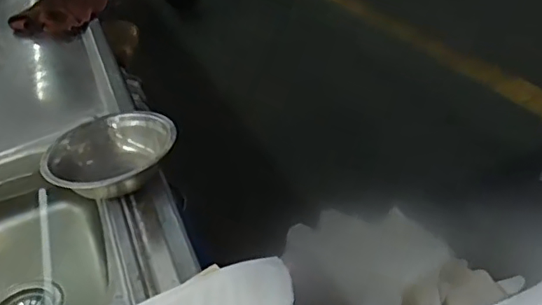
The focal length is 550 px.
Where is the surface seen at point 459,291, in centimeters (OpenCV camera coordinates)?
(34.7, 25.6, 101.9)

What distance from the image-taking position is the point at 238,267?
0.53 m

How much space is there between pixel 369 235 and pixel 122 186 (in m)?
0.57

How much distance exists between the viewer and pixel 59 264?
752 millimetres

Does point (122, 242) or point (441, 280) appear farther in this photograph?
point (441, 280)

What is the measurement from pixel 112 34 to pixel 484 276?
1503 mm

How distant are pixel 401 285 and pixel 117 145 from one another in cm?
63.2

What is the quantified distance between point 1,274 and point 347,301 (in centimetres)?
63.2

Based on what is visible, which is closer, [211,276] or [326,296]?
[211,276]

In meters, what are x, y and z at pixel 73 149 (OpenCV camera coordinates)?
(-0.255, -0.004, 0.712)

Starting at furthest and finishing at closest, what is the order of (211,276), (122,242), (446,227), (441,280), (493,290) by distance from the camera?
(446,227)
(441,280)
(493,290)
(122,242)
(211,276)

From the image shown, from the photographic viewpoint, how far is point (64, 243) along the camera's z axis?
2.562ft

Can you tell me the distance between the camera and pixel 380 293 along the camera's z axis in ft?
3.57

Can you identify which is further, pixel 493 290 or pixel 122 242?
pixel 493 290

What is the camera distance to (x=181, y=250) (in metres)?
0.58

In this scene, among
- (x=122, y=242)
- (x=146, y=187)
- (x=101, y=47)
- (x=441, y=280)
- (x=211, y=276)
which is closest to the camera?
(x=211, y=276)

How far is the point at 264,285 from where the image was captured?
1.680ft

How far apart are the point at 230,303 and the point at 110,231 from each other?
21.3 centimetres

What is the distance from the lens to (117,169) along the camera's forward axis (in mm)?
728

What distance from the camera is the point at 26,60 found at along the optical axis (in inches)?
57.06

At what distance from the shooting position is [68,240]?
0.79 meters

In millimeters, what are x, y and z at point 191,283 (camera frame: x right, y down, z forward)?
(-75, 124, 522)

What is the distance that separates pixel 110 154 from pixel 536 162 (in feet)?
4.69
